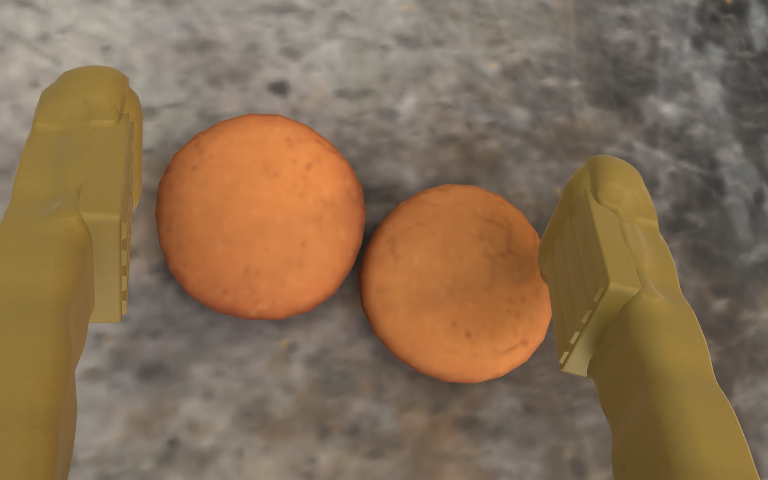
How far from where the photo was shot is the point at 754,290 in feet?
0.59

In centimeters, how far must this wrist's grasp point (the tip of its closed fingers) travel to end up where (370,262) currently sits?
2.4

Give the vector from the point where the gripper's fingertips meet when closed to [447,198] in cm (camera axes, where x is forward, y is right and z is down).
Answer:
(2.2, 2.0, 0.3)

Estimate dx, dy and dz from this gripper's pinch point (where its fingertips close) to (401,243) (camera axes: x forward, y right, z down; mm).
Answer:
(16, 9, 13)

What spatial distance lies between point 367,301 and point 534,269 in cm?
4.0

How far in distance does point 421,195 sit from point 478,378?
1.75 inches

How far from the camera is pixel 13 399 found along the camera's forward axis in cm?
6.8

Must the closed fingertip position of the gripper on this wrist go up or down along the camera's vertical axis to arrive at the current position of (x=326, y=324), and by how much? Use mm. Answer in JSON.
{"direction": "down", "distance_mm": 32}

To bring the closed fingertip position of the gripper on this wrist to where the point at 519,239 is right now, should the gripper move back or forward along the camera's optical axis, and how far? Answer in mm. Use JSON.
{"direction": "forward", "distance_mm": 22}

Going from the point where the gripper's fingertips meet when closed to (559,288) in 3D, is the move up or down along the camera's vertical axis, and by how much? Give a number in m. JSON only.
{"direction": "down", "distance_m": 0.022}

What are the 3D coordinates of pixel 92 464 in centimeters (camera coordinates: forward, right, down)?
(13.7, -6.0, 4.6)

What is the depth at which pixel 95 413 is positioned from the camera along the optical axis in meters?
0.14

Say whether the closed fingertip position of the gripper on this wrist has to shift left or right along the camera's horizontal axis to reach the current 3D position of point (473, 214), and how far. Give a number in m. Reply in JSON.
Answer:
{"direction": "right", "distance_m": 0.026}

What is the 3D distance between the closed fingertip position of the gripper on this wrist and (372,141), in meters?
0.03

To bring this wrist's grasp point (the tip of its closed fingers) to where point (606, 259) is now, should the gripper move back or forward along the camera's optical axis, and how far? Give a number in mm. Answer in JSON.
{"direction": "back", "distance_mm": 23}

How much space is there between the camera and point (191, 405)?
0.14m

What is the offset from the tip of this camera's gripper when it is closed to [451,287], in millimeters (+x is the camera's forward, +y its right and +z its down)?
(14, 20, 23)

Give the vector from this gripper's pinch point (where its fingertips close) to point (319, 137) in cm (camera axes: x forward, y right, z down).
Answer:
(2.1, -1.0, -1.2)

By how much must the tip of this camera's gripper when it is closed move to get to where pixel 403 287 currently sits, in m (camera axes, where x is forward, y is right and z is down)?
(0.013, 0.009, 0.023)

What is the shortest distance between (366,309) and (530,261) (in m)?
0.04
